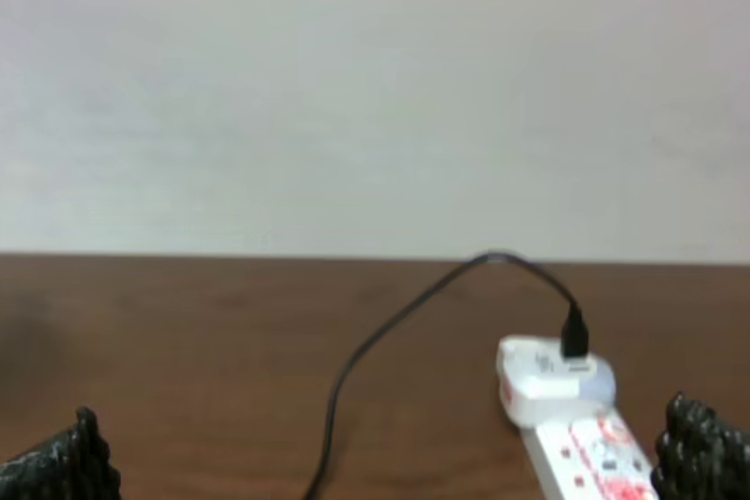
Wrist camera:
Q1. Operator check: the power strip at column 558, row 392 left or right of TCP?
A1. right

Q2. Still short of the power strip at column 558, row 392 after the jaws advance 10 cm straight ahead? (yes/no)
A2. yes

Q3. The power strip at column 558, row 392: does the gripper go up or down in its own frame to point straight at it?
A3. down

